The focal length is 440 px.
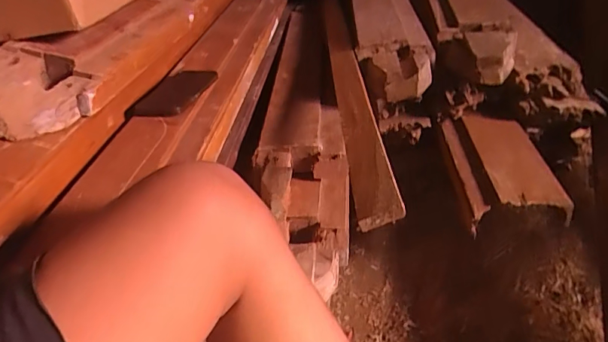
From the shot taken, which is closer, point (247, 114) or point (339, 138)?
point (339, 138)

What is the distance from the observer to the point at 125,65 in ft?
1.932

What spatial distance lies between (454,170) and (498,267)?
21.0 centimetres

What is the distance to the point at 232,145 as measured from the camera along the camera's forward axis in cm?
69.4

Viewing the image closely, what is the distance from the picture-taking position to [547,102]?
76.3 cm

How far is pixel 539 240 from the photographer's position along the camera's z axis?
847 mm

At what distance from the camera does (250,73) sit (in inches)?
32.64

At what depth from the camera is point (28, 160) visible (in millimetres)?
446

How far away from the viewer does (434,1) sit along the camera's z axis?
1068 mm

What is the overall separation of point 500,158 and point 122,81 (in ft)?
1.904

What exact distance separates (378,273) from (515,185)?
276 millimetres

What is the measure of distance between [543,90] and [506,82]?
66mm

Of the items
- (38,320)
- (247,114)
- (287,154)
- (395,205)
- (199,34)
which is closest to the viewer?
(38,320)

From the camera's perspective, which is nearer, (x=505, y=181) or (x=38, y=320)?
(x=38, y=320)

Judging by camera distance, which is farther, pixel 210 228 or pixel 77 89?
pixel 77 89

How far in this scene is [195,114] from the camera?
640 millimetres

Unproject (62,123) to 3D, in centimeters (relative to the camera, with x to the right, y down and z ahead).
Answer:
(-27.2, -5.3, 49.4)

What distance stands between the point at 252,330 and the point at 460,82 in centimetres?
62.5

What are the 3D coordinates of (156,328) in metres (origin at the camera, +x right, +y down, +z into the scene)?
(-0.102, 0.109, 0.305)

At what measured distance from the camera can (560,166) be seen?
34.66 inches

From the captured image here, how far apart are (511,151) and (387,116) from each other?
22.9 cm

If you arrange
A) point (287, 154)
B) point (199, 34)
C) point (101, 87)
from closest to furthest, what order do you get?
1. point (101, 87)
2. point (287, 154)
3. point (199, 34)

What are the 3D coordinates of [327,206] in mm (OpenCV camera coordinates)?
(35, 53, 653)
